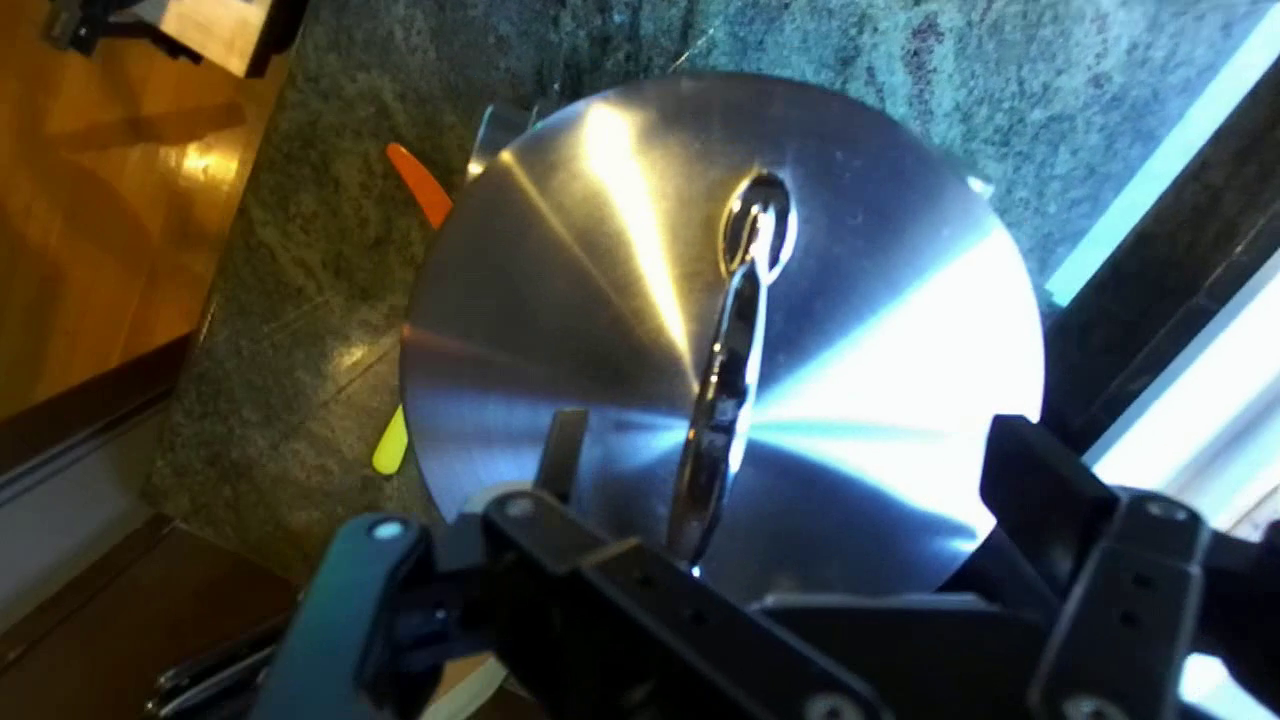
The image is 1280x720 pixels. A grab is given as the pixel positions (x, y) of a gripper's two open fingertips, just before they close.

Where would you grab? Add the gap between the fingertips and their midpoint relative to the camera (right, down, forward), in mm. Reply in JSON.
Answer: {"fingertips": [[661, 348], [797, 379]], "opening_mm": 36, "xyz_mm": [22, 0, 191]}

